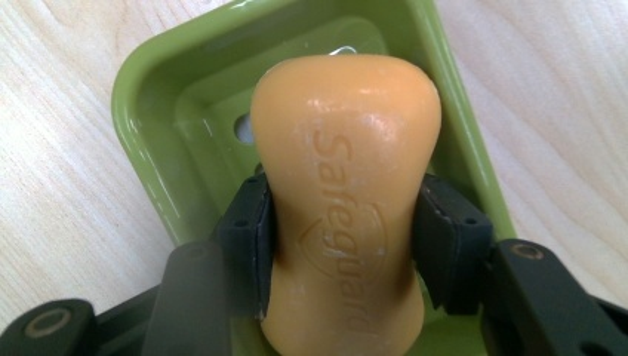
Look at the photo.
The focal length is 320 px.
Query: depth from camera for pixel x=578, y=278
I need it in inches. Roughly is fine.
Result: 5 inches.
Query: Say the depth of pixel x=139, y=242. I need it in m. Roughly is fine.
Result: 0.13 metres.
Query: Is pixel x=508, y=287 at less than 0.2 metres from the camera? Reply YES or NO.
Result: YES.
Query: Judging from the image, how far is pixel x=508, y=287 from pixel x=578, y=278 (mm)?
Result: 108 millimetres.
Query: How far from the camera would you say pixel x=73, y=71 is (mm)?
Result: 118 millimetres.
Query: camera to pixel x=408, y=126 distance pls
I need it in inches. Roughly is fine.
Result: 3 inches.
